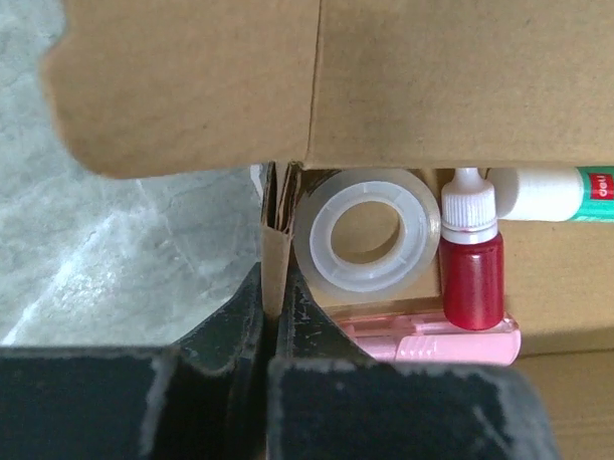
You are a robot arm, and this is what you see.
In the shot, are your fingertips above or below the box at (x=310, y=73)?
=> Below
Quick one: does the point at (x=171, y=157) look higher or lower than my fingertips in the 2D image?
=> Higher
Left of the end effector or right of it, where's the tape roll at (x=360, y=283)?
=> Right
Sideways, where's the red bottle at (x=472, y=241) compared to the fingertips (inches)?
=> Right by 2.5 inches
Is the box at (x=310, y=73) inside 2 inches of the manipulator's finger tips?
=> No
